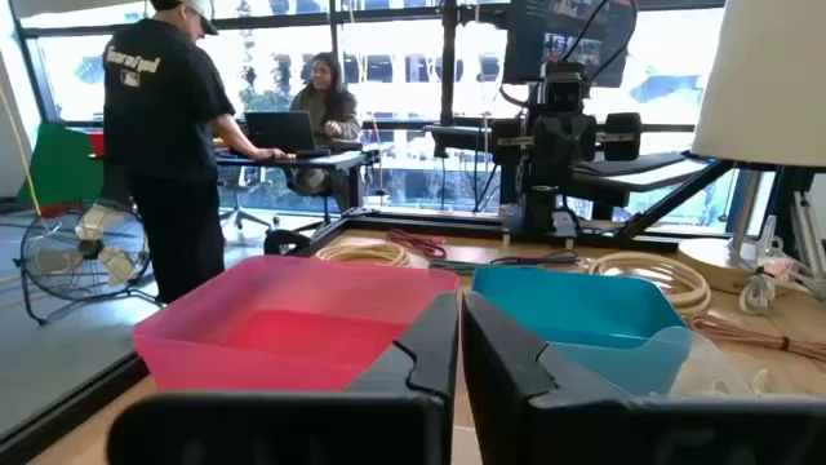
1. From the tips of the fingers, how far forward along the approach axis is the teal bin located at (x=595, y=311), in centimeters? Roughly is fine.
30 cm.
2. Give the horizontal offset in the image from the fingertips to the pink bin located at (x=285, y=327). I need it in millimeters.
Left: 159 mm.
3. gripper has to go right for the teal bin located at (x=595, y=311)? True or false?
True.
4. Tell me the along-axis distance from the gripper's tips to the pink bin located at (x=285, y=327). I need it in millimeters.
309 mm.
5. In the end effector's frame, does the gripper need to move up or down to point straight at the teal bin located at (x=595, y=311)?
Down.
